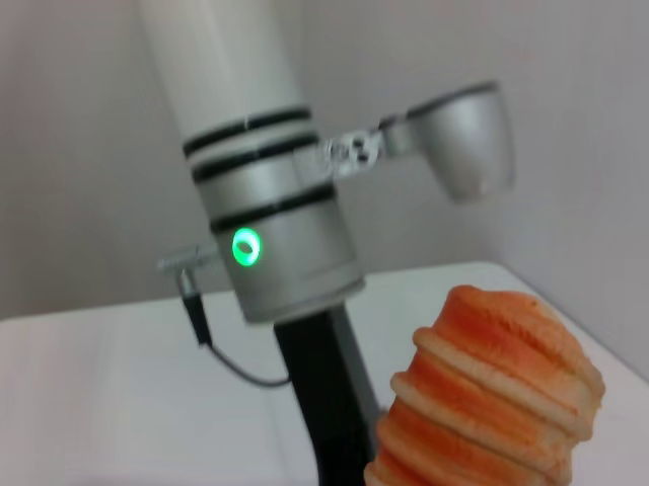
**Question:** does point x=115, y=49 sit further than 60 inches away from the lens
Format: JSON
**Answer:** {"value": false}

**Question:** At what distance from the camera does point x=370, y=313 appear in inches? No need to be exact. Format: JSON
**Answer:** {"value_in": 25}

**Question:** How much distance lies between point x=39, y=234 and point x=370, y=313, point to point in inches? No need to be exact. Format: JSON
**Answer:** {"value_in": 37}

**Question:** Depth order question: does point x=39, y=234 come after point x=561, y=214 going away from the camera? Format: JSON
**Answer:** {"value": true}

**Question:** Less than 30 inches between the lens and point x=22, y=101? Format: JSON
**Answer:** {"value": false}

